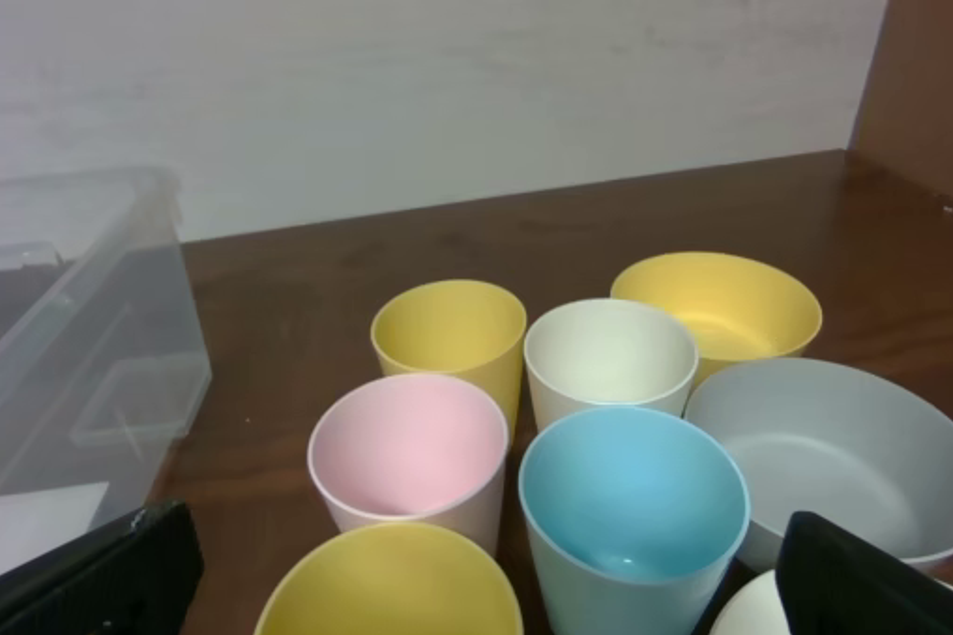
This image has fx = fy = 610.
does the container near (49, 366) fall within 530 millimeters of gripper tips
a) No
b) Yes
b
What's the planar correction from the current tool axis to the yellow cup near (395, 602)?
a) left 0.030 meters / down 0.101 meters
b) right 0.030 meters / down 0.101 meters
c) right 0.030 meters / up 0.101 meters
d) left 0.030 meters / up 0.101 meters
a
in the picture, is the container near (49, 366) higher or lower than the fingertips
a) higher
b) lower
a
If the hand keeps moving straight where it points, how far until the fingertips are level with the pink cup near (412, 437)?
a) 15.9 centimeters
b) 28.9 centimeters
a
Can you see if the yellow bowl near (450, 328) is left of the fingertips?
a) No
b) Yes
b
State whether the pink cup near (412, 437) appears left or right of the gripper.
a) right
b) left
b
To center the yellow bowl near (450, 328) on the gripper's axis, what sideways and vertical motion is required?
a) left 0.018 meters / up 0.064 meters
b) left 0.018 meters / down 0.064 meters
b
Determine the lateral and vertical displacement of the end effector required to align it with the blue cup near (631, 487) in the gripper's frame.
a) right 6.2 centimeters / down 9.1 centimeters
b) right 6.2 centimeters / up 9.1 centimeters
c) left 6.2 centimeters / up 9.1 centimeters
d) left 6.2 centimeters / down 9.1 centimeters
a
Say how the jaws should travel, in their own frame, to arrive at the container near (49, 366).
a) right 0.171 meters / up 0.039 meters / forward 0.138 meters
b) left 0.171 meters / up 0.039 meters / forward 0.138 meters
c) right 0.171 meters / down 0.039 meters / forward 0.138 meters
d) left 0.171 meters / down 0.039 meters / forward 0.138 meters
d
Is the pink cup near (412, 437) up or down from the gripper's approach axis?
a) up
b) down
b
